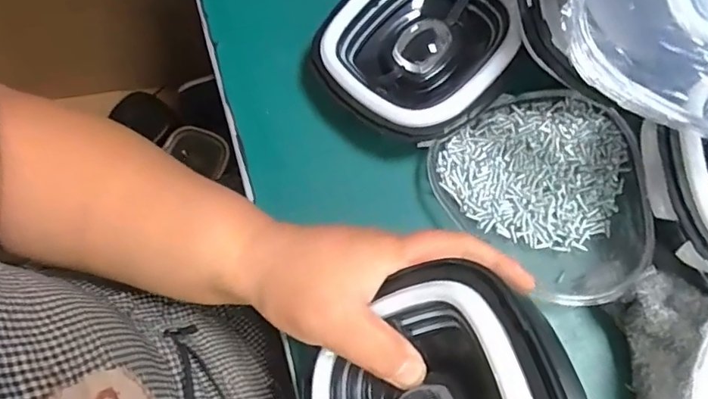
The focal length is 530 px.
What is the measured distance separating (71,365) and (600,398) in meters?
0.302

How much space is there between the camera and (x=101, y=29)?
3.397ft

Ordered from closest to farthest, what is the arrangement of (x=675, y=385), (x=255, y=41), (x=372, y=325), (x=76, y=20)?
(x=372, y=325), (x=675, y=385), (x=255, y=41), (x=76, y=20)

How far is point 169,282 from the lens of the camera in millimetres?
323

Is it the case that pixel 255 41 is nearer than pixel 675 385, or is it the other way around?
pixel 675 385

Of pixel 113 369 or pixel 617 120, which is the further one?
pixel 617 120

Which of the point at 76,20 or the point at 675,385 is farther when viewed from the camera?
the point at 76,20

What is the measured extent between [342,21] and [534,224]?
0.191m

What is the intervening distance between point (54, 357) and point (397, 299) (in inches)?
6.48

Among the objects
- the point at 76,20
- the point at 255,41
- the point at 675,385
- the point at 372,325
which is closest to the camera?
the point at 372,325

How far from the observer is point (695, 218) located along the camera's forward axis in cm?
29.2

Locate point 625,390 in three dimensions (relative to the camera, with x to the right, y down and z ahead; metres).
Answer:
(0.169, 0.118, 0.337)

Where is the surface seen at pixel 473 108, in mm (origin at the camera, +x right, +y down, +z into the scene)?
(77, -59, 342)

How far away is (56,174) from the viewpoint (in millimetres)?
325

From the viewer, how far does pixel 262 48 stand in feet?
2.907

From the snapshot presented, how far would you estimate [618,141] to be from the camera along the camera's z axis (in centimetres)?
36.8

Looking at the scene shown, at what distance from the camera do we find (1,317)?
24.0cm

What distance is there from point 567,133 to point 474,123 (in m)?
0.065

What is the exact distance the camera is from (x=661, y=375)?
31.7cm

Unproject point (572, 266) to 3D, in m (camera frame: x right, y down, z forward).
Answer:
(0.144, 0.043, 0.352)

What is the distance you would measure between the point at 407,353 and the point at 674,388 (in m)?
0.169

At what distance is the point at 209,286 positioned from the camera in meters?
0.308

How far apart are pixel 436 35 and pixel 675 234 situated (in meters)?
0.197
